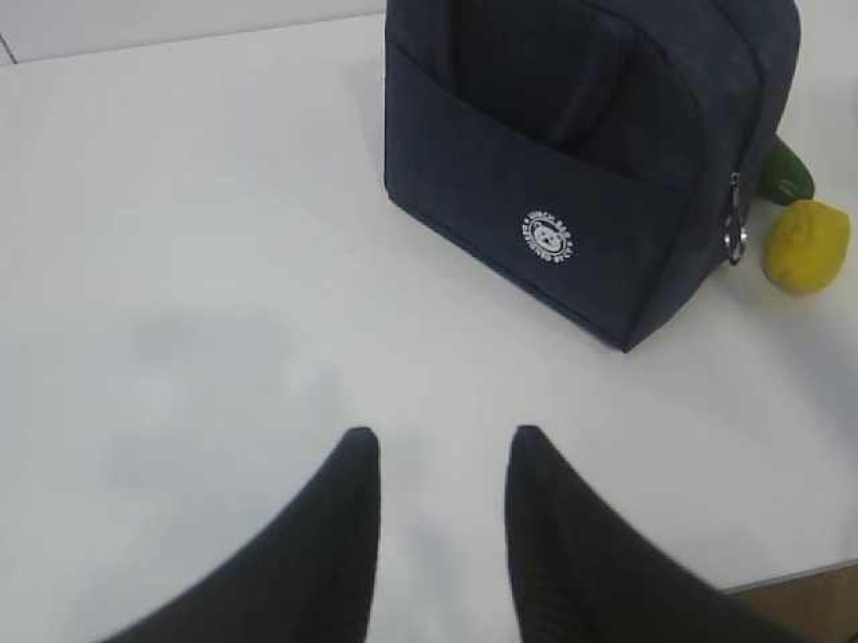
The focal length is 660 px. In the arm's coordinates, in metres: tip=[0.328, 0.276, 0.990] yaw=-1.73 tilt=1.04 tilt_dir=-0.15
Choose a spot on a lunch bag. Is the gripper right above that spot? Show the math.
Lunch bag: at (577, 148)
Where the gripper would land: below the image
Error right in the image: about 0.069 m
Error up in the image: about 0.215 m
Image right, in the arm's axes = (cos(yaw), sin(yaw)) = (cos(-1.73), sin(-1.73)) = (-0.159, -0.987)
Image up, in the arm's axes = (-sin(yaw), cos(yaw)) = (0.987, -0.159)
Move = error right * image right + error up * image up = 0.069 * (-0.159, -0.987) + 0.215 * (0.987, -0.159) = (0.201, -0.102) m
Target = tip + move = (0.328, 0.276) + (0.201, -0.102) = (0.529, 0.174) m
Distance to move = sqrt(0.201^2 + (-0.102)^2) = 0.225 m
Lined up (within 0.02 m)? 0.225 >= 0.02, so no
